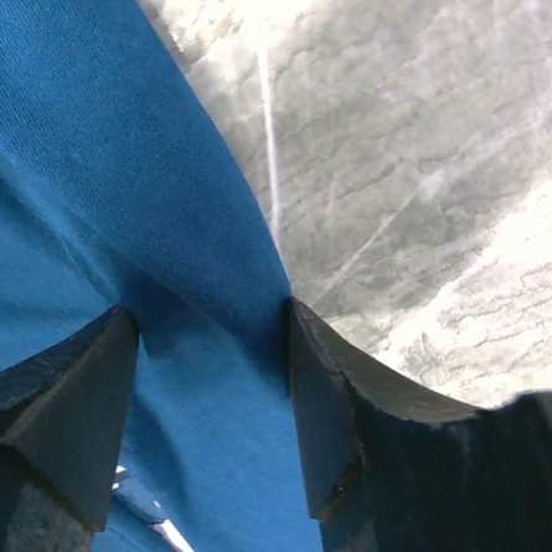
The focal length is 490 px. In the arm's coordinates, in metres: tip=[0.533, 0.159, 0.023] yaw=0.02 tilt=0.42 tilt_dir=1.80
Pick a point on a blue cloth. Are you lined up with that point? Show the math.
Blue cloth: at (29, 174)
Where the gripper would land: (211, 312)
Error right in the image ≈ -0.047 m
Error up in the image ≈ 0.044 m
Image right, in the arm's axes = (cos(yaw), sin(yaw)) = (cos(0.02), sin(0.02)) = (1.000, 0.020)
Image up, in the arm's axes = (-sin(yaw), cos(yaw)) = (-0.020, 1.000)
Move = error right · image right + error up · image up = -0.047 · (1.000, 0.020) + 0.044 · (-0.020, 1.000) = (-0.048, 0.043) m
New position = tip + move = (0.533, 0.159) + (-0.048, 0.043) = (0.485, 0.202) m
Length of the move = √((-0.048)² + 0.043²) = 0.064 m
Lined up (within 0.02 m)? 0.064 ≥ 0.02, so no
